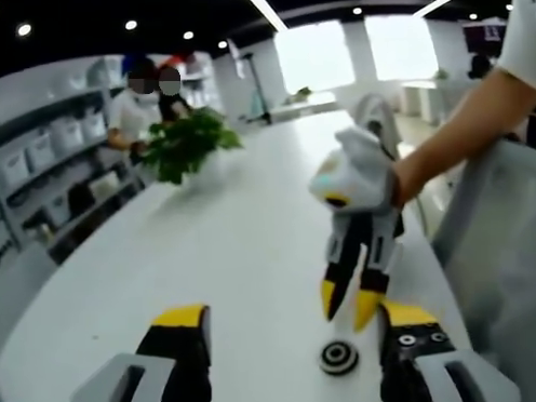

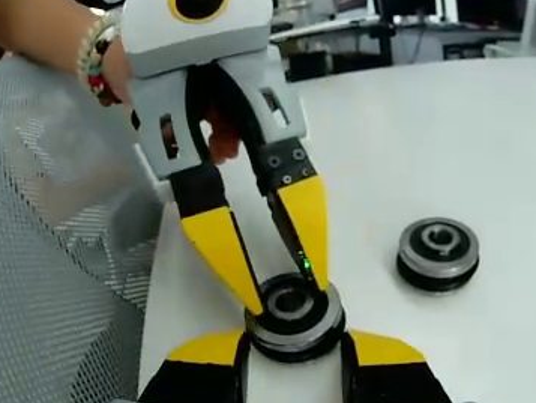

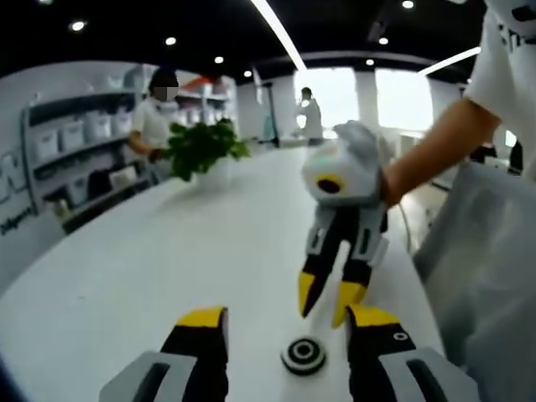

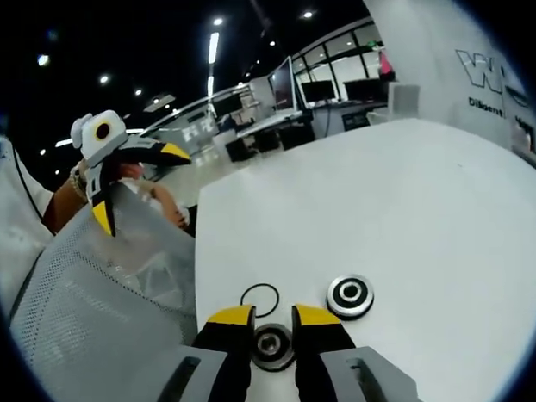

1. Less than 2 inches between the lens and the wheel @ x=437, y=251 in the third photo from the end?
no
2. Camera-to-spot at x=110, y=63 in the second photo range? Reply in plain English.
Roughly 7.0 inches from the viewpoint.
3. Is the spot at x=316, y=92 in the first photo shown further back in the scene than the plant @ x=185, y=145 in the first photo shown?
yes
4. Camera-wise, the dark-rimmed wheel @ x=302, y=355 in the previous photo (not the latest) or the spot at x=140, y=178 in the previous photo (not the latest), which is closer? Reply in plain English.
The closer one is the dark-rimmed wheel @ x=302, y=355 in the previous photo (not the latest).
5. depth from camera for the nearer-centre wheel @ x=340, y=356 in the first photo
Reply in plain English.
Approximately 7.4 inches.
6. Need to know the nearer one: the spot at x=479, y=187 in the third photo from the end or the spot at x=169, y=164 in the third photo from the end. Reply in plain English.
The spot at x=169, y=164 in the third photo from the end is the nearer one.
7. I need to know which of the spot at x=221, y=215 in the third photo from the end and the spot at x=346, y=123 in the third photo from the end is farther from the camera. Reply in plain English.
The spot at x=346, y=123 in the third photo from the end, it's more distant.
